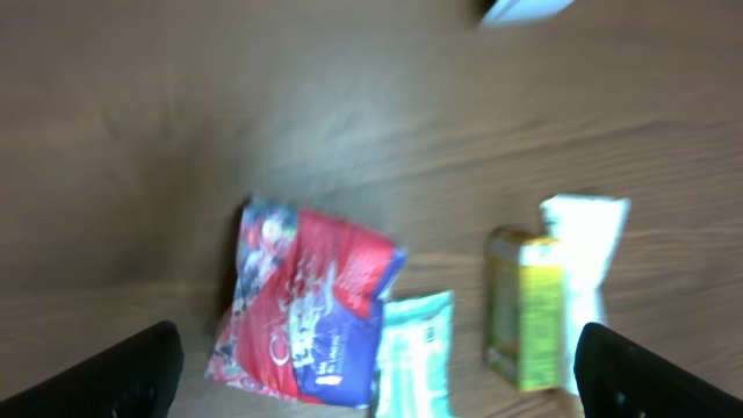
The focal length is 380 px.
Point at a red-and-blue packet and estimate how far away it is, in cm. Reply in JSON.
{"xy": [304, 304], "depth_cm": 25.4}
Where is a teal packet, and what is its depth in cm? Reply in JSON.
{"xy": [413, 347], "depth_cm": 32.9}
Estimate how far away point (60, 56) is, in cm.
26.8
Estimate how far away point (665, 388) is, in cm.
6.5
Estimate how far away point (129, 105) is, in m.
0.281
